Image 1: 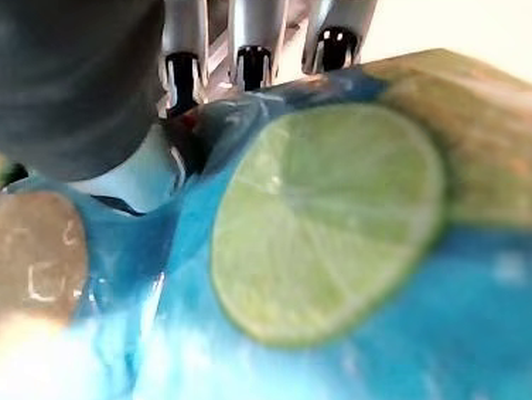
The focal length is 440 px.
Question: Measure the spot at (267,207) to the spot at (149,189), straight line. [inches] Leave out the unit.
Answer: 1.0

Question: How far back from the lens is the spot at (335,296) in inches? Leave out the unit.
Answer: 3.0

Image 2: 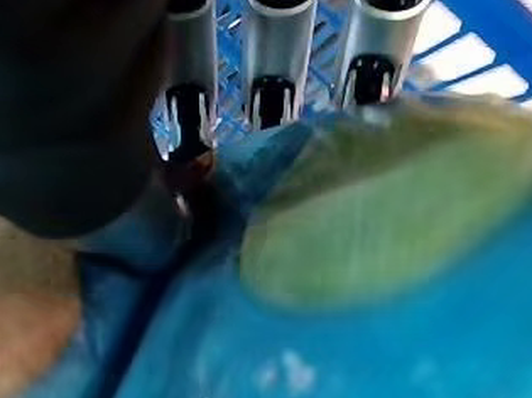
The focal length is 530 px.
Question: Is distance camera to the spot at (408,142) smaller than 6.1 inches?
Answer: yes

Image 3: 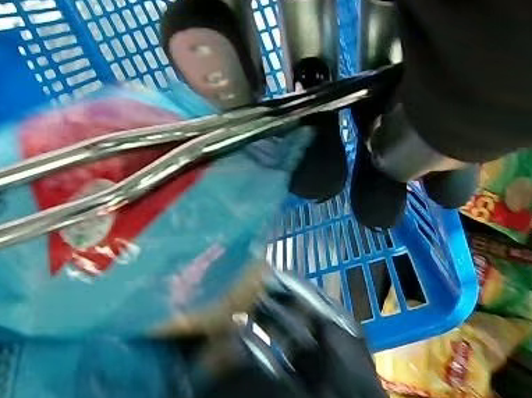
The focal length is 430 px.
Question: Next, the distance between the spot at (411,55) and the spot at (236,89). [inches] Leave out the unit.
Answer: 2.0

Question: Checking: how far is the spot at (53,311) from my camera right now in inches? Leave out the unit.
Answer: 4.8

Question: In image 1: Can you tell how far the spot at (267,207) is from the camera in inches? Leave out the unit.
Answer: 3.3

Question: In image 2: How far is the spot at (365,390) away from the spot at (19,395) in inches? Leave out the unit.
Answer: 2.2

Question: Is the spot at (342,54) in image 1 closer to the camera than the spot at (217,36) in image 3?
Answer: no

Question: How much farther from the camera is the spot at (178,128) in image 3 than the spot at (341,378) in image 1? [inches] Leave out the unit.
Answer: 1.7

